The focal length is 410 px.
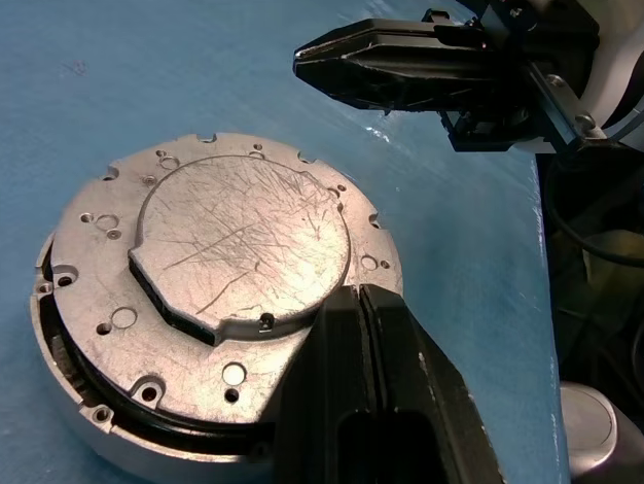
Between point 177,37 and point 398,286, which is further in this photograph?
point 177,37

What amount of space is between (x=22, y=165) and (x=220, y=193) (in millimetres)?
98

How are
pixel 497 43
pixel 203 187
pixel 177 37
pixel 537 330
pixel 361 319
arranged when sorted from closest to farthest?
pixel 361 319 → pixel 203 187 → pixel 497 43 → pixel 537 330 → pixel 177 37

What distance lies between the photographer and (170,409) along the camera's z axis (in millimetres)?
74

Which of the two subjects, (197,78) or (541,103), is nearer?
(541,103)

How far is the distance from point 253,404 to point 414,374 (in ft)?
0.108

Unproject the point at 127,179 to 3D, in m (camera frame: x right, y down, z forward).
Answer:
(-0.052, -0.017, 0.107)

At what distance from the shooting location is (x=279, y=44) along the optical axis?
29.7 cm

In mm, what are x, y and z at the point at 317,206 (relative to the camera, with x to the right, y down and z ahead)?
(-1, -10, 114)

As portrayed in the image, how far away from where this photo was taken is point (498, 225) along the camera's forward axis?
0.845ft

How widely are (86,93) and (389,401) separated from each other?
0.198m

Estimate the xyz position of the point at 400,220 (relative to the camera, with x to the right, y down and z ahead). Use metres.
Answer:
(0.042, -0.011, 0.220)

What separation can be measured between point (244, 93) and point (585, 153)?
184 millimetres

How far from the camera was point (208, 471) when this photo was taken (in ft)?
0.270

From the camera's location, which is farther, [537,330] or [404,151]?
[404,151]

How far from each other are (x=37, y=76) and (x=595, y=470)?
413 mm

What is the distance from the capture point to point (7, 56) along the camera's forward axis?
182 millimetres

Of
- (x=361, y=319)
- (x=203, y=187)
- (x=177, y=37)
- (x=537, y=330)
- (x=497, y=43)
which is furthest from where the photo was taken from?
(x=177, y=37)

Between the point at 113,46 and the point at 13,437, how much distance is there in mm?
198

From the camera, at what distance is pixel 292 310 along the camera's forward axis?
8.9 centimetres

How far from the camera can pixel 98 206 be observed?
0.327 ft

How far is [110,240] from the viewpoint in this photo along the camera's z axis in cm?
9.4

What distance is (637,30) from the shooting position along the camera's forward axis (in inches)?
5.00
